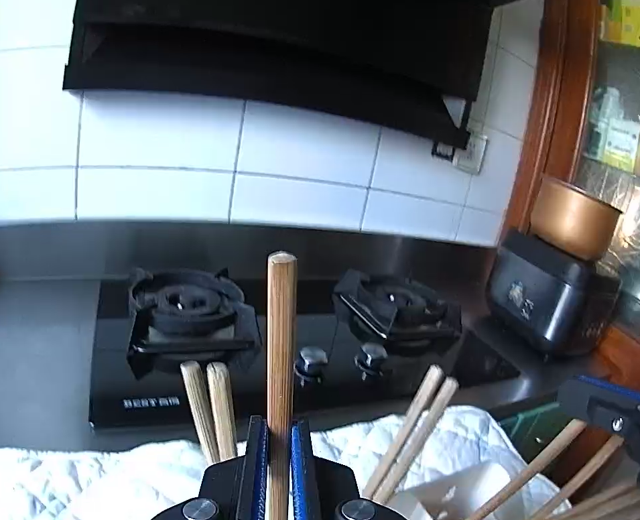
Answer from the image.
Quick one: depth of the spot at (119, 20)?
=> 22.4 inches
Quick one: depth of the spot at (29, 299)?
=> 24.6 inches
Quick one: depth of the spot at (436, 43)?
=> 32.5 inches
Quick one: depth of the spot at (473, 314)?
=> 38.3 inches
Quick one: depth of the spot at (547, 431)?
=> 29.8 inches
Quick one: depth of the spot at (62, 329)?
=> 22.1 inches
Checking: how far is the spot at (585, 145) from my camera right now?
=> 39.8 inches
